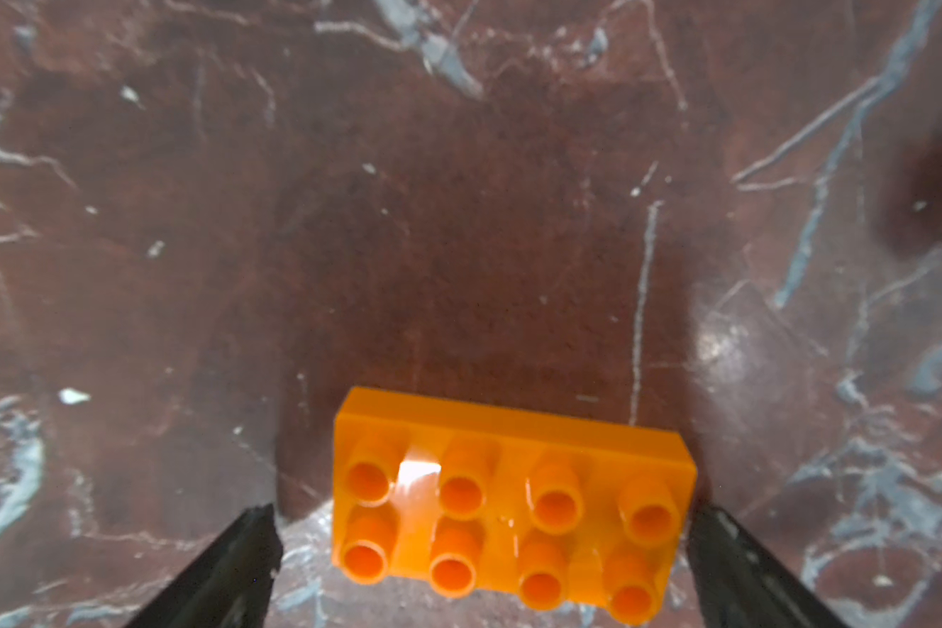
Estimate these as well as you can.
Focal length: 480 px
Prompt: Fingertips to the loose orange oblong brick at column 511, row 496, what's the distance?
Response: 0.6 inches.

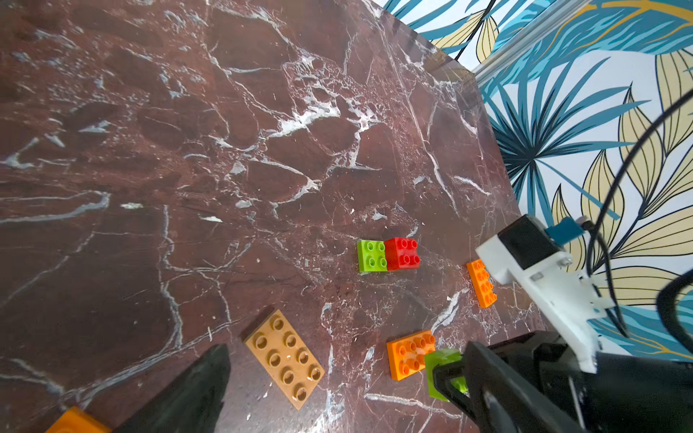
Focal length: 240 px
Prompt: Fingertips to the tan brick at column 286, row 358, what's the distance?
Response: 4.5 inches.

